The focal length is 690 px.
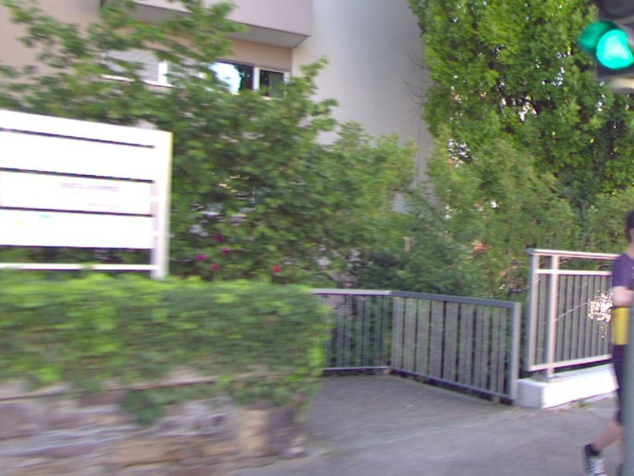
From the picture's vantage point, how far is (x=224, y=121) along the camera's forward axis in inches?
274

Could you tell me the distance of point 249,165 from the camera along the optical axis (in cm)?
697

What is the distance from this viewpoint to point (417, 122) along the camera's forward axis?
19.7m

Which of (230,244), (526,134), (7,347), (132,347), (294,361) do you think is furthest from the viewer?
(526,134)

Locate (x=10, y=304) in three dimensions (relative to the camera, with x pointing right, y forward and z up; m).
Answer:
(-1.44, 3.50, -0.31)

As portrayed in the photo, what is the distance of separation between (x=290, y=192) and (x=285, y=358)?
180 cm

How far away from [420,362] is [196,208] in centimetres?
282

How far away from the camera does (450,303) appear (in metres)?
6.71

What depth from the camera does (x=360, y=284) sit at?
738 centimetres

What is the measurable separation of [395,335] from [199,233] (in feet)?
8.23

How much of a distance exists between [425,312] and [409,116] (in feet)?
42.0

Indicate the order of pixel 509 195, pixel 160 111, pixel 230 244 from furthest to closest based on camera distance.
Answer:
pixel 509 195
pixel 230 244
pixel 160 111

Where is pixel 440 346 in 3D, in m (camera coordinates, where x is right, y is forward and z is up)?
(1.25, 6.80, -1.05)

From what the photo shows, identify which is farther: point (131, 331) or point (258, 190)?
point (258, 190)

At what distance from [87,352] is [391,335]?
4.50 metres

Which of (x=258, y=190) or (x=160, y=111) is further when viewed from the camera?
(x=258, y=190)

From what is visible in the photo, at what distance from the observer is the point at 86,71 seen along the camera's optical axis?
20.1 ft

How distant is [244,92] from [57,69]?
1.61 m

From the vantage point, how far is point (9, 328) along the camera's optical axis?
3.51 m

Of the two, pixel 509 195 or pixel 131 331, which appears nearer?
pixel 131 331

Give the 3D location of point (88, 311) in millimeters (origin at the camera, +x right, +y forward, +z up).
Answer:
(-1143, 3672, -362)

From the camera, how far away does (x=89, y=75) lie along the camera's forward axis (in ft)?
21.1

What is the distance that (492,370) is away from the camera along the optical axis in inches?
356
